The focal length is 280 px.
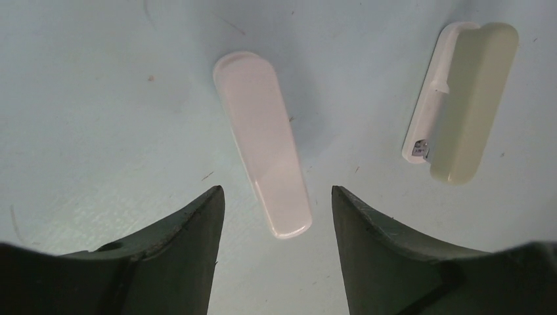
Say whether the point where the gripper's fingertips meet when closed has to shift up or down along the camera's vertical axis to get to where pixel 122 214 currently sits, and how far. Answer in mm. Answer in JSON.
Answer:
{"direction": "down", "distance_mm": 19}

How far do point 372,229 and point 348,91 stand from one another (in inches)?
4.76

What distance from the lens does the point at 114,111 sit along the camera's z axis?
151mm

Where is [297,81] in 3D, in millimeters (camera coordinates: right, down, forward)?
(11, -48, 173)

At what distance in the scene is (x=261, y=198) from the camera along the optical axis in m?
0.152

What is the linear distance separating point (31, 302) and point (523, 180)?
399 millimetres

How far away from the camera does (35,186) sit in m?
0.156

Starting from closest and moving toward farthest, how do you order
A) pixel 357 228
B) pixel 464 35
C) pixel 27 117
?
pixel 357 228
pixel 27 117
pixel 464 35

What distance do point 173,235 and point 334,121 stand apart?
5.51 inches

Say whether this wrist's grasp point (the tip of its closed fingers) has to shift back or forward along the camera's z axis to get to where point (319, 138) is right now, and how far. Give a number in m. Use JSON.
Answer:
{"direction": "forward", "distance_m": 0.049}

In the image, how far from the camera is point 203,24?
0.143m

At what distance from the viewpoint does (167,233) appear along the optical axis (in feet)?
0.280

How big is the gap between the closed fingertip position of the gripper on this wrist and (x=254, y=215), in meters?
0.072

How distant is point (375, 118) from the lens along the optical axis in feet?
0.670

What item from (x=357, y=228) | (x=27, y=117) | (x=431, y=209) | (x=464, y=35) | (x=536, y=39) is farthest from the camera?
(x=431, y=209)

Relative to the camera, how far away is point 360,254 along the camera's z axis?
9.5 cm

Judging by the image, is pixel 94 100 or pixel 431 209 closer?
pixel 94 100

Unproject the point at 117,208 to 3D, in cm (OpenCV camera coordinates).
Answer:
(-10.3, 3.2, 17.8)

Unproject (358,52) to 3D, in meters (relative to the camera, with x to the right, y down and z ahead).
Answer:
(0.049, -0.066, 0.175)

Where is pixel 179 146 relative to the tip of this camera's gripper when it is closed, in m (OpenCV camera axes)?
(-0.059, -0.025, 0.021)

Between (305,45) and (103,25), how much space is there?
0.103m

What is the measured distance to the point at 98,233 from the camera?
0.599ft

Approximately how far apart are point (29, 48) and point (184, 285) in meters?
0.129

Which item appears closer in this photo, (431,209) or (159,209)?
(159,209)

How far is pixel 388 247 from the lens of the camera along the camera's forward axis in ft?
0.235

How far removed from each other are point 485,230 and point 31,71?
17.00 inches
